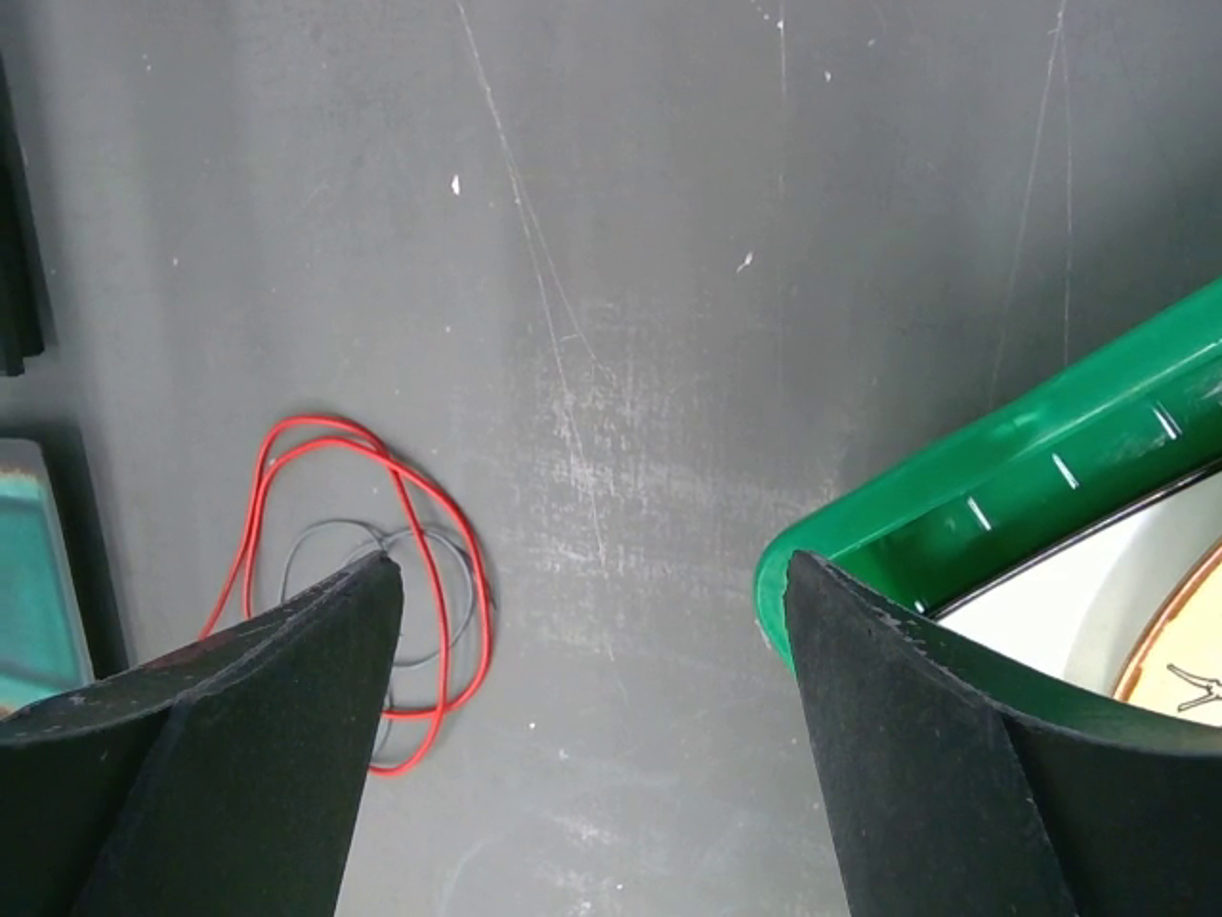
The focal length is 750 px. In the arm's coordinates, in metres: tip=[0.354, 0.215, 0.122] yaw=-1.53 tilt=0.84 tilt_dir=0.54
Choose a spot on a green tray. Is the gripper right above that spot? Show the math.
Green tray: pixel (978, 476)
Spot straight below the gripper: (752, 483)
Gap right in the image ≈ 0.067 m
Gap up in the image ≈ 0.017 m
Image right, in the arm's axes = (cos(yaw), sin(yaw)) = (cos(-1.53), sin(-1.53)) = (0.041, -0.999)
Image up, in the arm's axes = (-sin(yaw), cos(yaw)) = (0.999, 0.041)
Move = gap right × image right + gap up × image up = 0.067 × (0.041, -0.999) + 0.017 × (0.999, 0.041) = (0.020, -0.066) m
Target = tip + move = (0.354, 0.215) + (0.020, -0.066) = (0.374, 0.149) m
Distance to move = √(0.020² + (-0.066)²) = 0.069 m
Lined up (within 0.02 m)? 0.069 ≥ 0.02, so no
